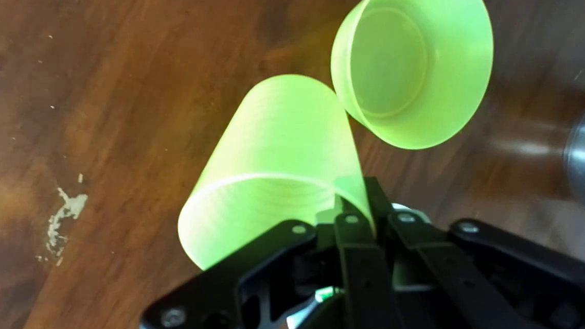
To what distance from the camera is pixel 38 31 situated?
20.7cm

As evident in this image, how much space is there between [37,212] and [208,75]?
0.435ft

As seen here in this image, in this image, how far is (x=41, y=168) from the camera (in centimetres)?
22.1

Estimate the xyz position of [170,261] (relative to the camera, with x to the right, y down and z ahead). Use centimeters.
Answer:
(-8.5, 6.8, 26.3)

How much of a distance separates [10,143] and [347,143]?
190 mm

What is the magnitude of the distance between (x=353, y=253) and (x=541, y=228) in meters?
0.401

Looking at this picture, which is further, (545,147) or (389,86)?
(545,147)

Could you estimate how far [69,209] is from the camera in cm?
23.2

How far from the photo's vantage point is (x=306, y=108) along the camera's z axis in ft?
0.578

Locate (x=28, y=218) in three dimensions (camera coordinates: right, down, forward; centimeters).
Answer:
(-15.8, 3.2, 22.5)

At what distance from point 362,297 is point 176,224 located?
20.0 cm

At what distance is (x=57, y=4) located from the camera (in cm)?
20.8

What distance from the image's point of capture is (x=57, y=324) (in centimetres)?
24.4

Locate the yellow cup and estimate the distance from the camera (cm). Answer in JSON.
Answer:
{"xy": [287, 127], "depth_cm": 15.8}

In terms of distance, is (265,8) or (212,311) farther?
(265,8)

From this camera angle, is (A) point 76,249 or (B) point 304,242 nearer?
(B) point 304,242

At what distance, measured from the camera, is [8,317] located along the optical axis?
232mm

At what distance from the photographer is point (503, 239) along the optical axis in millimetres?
114
